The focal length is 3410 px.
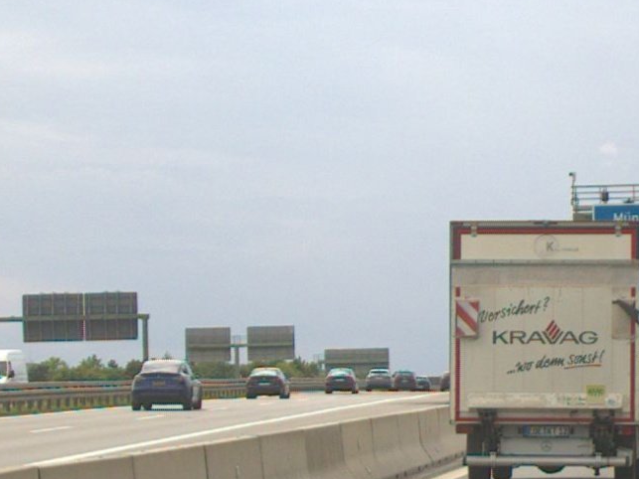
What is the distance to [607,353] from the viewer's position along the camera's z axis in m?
37.9

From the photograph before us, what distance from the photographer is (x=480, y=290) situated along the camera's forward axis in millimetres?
38339

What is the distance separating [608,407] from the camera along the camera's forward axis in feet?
125

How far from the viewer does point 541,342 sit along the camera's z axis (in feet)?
125

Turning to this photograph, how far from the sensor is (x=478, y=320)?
38387 millimetres
